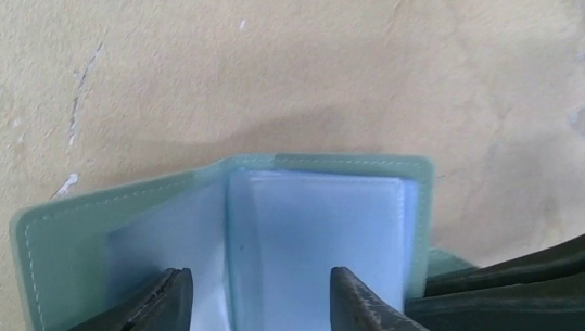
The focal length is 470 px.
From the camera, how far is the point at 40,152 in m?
0.15

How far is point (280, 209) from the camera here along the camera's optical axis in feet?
0.55

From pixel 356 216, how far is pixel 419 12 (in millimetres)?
112

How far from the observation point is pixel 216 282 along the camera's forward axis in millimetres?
171

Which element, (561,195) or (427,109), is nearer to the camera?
(427,109)

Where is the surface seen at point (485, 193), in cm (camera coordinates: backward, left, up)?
(-25.3, -10.4, -1.5)

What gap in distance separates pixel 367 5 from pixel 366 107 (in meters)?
0.04

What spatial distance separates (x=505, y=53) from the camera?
251 mm

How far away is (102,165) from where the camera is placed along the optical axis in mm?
164

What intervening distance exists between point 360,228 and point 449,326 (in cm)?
4.8

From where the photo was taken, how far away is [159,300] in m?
0.11

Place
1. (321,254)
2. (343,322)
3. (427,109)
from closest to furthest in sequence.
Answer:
(343,322) → (321,254) → (427,109)

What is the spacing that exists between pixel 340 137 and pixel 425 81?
0.06 m

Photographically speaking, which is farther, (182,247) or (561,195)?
(561,195)

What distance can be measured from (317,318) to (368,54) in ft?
0.38

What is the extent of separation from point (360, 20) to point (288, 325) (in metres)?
0.13

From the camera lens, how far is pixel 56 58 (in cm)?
15.5

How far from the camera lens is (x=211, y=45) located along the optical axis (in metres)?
0.18

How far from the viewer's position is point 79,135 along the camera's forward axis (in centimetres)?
16.0

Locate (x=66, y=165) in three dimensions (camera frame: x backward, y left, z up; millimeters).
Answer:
(-158, 77, 0)

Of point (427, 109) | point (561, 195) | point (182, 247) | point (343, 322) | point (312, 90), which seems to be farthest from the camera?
point (561, 195)

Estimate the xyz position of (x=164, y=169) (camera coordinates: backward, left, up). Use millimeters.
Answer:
(-174, 48, -2)
